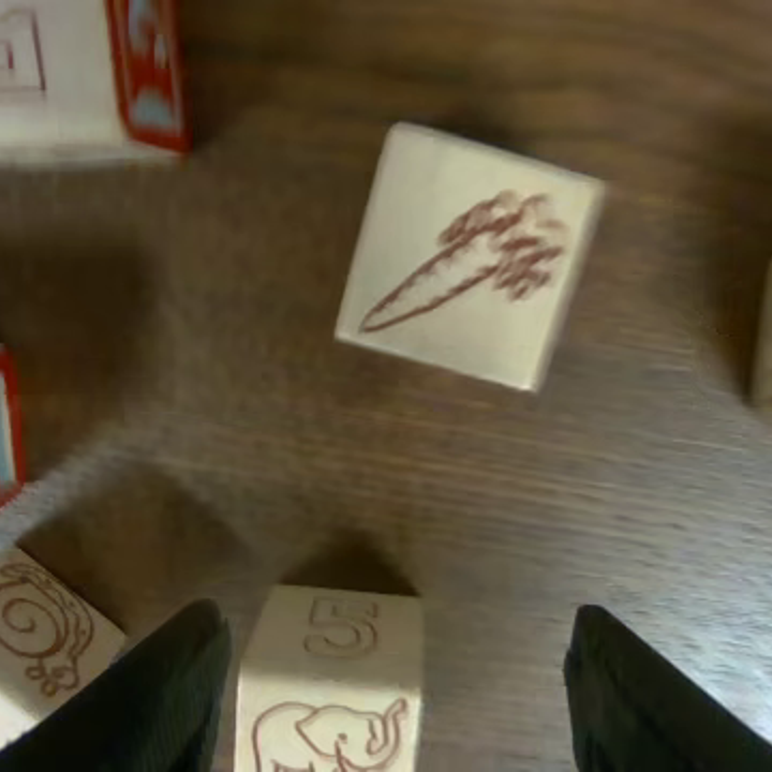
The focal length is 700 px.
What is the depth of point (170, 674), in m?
0.074
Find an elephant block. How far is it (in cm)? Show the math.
Location: (329, 687)
Edge pixels: (241, 678), (421, 678)
Size in the image = 421 - 241 = 180 px
Actual size ~ 2.9 cm
Depth = focal length * actual size / size in the image = 700 * 2.9 / 180 = 11.3 cm
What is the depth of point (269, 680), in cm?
11.3
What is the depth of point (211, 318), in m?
0.131
